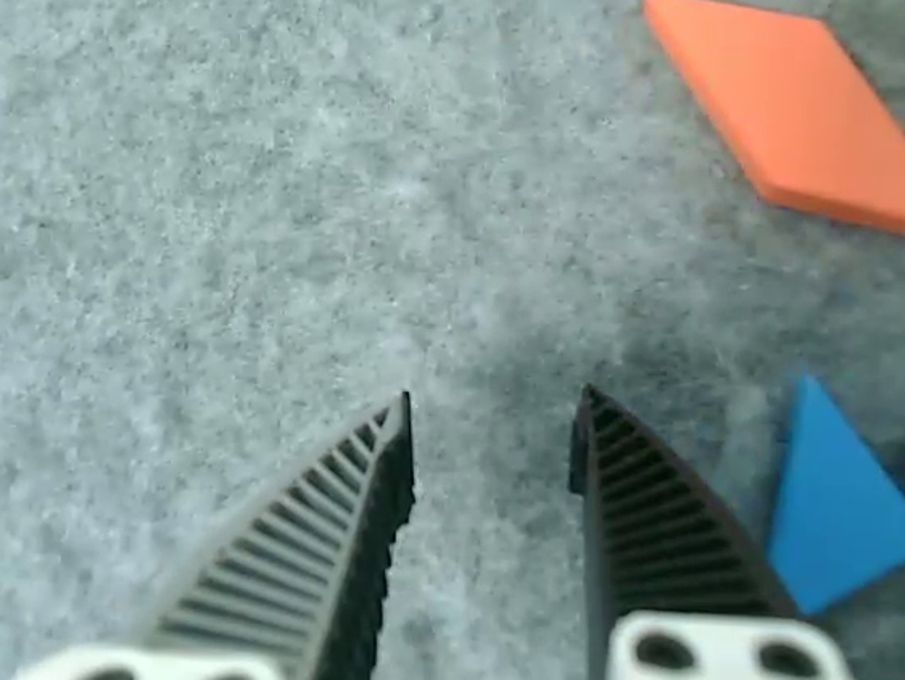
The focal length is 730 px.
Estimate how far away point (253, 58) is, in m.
0.176
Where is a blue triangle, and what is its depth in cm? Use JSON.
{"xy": [846, 527], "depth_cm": 12.6}
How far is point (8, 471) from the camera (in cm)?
17.7
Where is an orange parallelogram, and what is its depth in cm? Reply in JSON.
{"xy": [802, 121], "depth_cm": 13.5}
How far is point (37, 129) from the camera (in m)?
0.189
